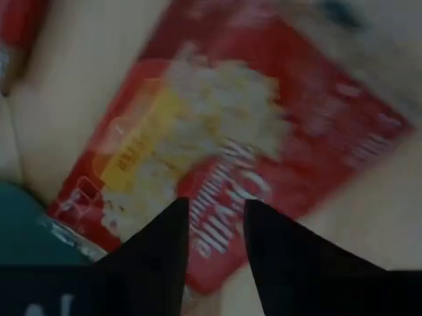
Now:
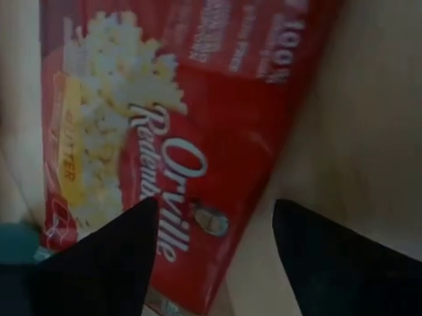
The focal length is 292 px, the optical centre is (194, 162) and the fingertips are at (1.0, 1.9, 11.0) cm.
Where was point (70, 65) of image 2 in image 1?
[174, 80]
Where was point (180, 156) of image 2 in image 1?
[249, 186]
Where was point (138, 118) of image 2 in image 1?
[229, 149]
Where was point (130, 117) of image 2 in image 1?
[221, 145]
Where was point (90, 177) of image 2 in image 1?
[146, 173]
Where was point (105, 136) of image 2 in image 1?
[184, 149]
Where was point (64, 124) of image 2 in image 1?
[142, 124]
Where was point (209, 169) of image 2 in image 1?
[269, 201]
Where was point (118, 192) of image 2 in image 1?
[171, 192]
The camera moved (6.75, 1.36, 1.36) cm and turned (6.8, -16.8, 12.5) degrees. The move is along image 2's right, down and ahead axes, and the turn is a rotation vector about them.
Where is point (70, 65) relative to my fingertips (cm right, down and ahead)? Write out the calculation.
Match in image 1: (174, 80)
Lens distortion: small
With the camera's turn undone = (174, 80) rotated by (-6.8, 16.8, -12.5) degrees = (246, 112)
Disparity in x = 246 − 70 = 176 px
Pixels from centre = 246 − 194 = 52 px
Depth = (focal length × move right − pixels from centre × move ahead) / disparity = (292 × 6.75 − 52 × 1.36) / 176 = (1971 − 70.72) / 176 = 1900.28 / 176 = 10.8 cm
Right of the camera = (x − centre x) × depth / focal length = (70 − 194) × 10.8 / 292 = -4.6 cm
Down from the camera = (y − centre y) × depth / focal length = (65 − 162) × 10.8 / 292 = -3.6 cm
Offset = (right, down, depth) − fingertips = (-4.6, -3.6, 10.8) − (1.0, 1.9, 11.0) = (-5.6, -5.5, -0.2) cm
Between the fingers? no
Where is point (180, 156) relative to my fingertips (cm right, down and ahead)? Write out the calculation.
Match in image 1: (249, 186)
Lens distortion: small
With the camera's turn undone = (249, 186) rotated by (-6.8, 16.8, -12.5) degrees = (356, 202)
Disparity in x = 356 − 180 = 176 px
Pixels from centre = 356 − 194 = 162 px
Depth = (focal length × move right − pixels from centre × move ahead) / disparity = (292 × 6.75 − 162 × 1.36) / 176 = (1971 − 220.32) / 176 = 1750.68 / 176 = 9.9 cm
Right of the camera = (x − centre x) × depth / focal length = (180 − 194) × 9.9 / 292 = -0.5 cm
Down from the camera = (y − centre y) × depth / focal length = (156 − 162) × 9.9 / 292 = -0.2 cm
Offset = (right, down, depth) − fingertips = (-0.5, -0.2, 9.9) − (1.0, 1.9, 11.0) = (-1.5, -2.1, -1.1) cm
Between the fingers? no
